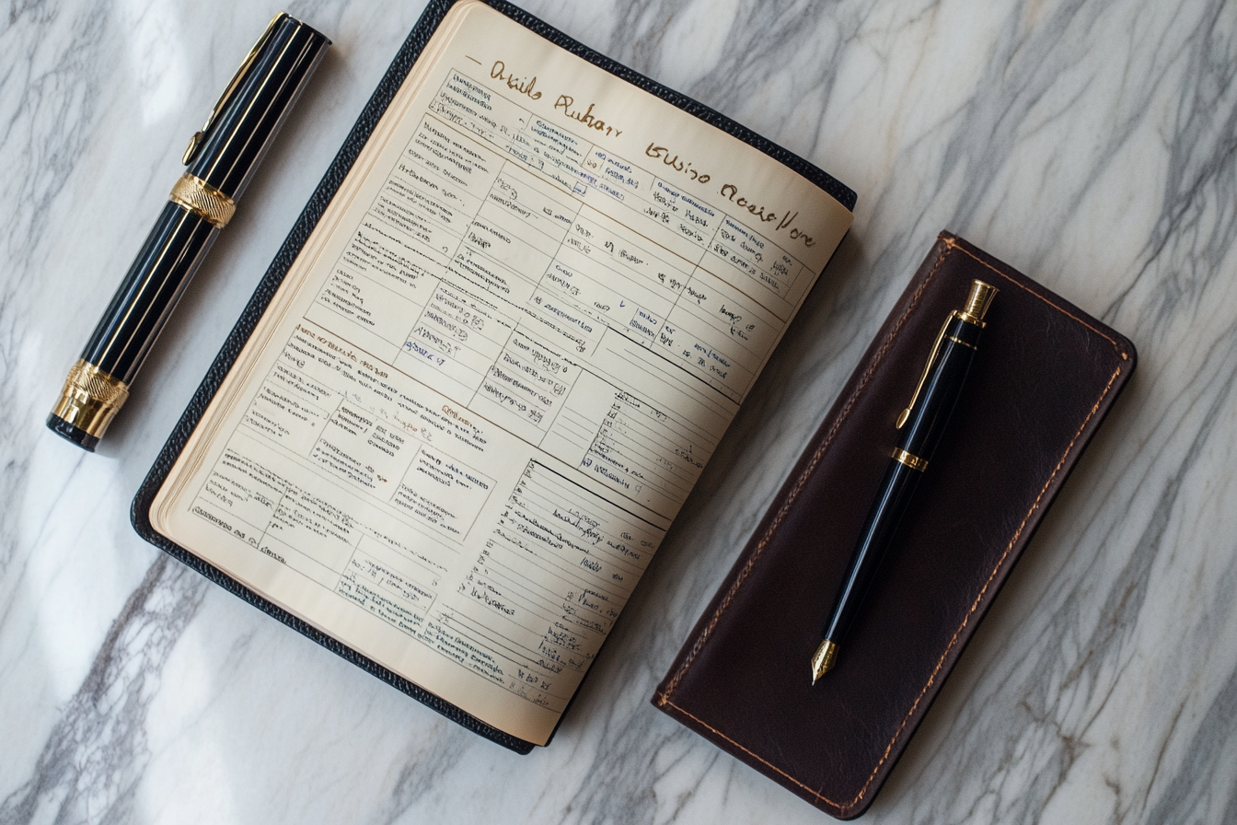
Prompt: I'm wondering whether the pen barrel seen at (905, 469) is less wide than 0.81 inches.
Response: yes

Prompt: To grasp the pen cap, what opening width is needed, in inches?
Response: Probably around 0.7 inches.

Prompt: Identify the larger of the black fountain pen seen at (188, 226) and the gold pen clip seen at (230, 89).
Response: the black fountain pen

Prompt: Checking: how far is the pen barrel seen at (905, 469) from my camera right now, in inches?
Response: 11.0 inches.

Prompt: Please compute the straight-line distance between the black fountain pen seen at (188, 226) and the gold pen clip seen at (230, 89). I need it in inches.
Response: approx 1.7 inches

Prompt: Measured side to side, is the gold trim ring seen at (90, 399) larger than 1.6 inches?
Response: no

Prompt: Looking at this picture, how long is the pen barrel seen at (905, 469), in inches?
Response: It measures roughly 3.8 inches.

